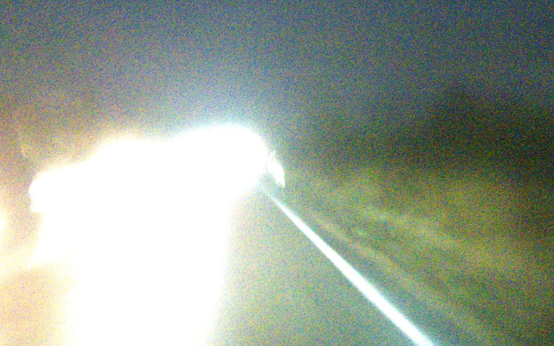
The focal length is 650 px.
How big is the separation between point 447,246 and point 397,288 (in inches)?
220

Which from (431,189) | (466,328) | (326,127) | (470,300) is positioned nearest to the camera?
(466,328)

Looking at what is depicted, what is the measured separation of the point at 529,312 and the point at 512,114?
737 cm

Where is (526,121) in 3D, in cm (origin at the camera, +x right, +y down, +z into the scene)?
(498, -99, 1319)

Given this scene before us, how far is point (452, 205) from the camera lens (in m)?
15.3

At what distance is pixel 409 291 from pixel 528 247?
4.46m

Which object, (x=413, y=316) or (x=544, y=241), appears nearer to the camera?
(x=413, y=316)

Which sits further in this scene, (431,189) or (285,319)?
(431,189)

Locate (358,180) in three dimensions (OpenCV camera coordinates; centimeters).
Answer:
(338, 29, 2726)

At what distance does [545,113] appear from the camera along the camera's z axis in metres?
12.1

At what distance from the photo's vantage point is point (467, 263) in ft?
33.9

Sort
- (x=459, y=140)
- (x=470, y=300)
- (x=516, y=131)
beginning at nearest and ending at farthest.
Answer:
(x=470, y=300) < (x=516, y=131) < (x=459, y=140)

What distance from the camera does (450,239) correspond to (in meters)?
13.3

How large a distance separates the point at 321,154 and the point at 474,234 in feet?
86.8

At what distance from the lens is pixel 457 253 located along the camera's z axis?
40.5ft

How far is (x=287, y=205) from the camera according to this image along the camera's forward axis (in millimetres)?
19760

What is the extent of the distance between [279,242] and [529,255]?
4.02 m

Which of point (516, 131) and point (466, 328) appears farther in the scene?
point (516, 131)

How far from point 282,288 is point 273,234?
536cm

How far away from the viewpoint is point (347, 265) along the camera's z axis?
30.7 ft

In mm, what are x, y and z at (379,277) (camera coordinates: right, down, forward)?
(1307, 1267, 8378)

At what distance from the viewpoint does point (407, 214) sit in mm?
17922

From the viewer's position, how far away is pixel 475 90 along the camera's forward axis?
1434 centimetres
